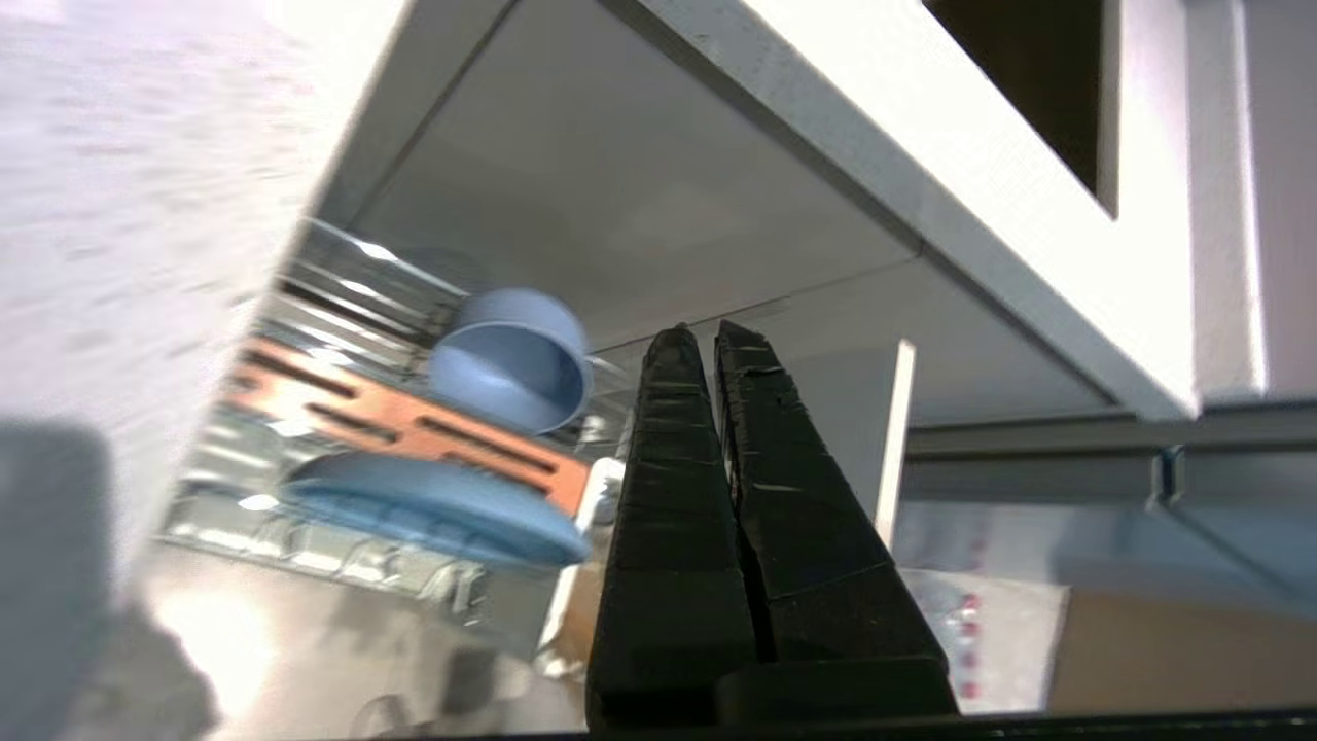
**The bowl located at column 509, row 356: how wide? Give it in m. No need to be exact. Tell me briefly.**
The width across the bowl located at column 509, row 356 works out to 0.10 meters.

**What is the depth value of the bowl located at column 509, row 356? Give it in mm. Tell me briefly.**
The distance from the camera to the bowl located at column 509, row 356 is 474 millimeters.

